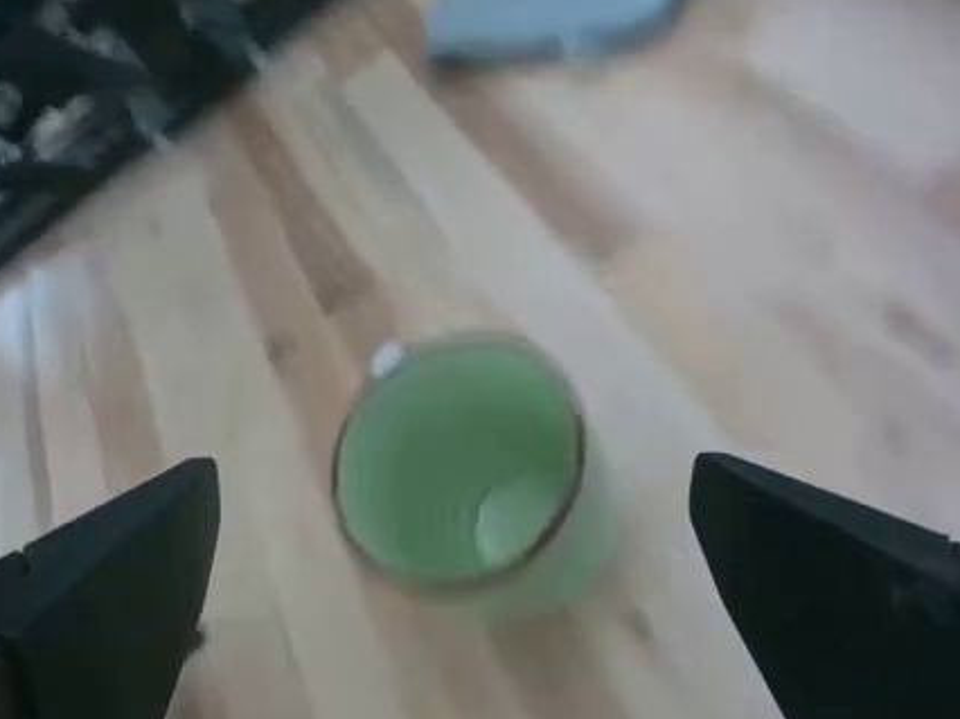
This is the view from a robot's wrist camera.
1. what correction lines the end effector up with the grey cloth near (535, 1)? horizontal and vertical
Jog 3.3 inches to the right and 4.0 inches up.
2. need to line the fingers up with the bright green ceramic mug, which way, left or right?
Right.
3. Which way, up or down in its own camera frame, should the end effector shift to point directly at the bright green ceramic mug?
Head down to aim at the bright green ceramic mug.
4. Give me the range from the camera to the bright green ceramic mug.
Looks like 12.6 inches.
5. How far is the grey cloth from where the picture was taken?
Roughly 18.2 inches from the viewpoint.
